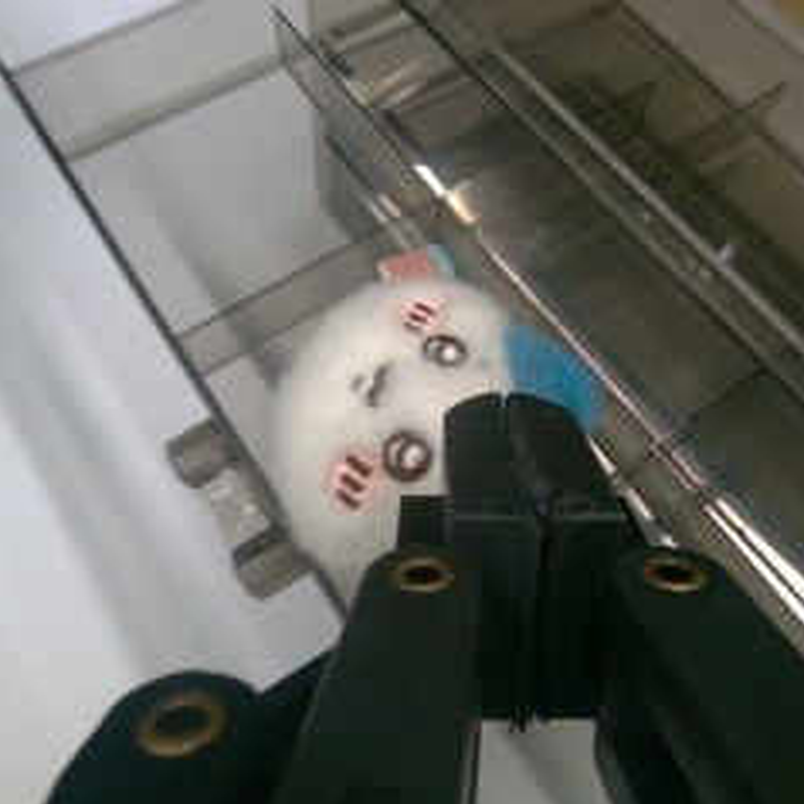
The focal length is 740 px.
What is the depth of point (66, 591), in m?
0.20
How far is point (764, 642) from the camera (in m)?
0.06
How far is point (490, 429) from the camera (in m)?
0.10
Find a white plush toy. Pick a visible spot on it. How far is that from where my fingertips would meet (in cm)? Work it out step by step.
Where the fingertips would meet: pixel (497, 463), depth ≈ 11.2 cm
White plush toy: pixel (385, 422), depth ≈ 11.8 cm
Forward = object depth - fingertip depth = 11.8 - 11.2 = 0.6 cm
Right of the fingertips ≈ -1.7 cm
Down from the fingertips ≈ -0.6 cm
Total distance = √(forward² + right² + down²) = √(0.6² + (-1.7)² + (-0.6)²) = 1.9 cm
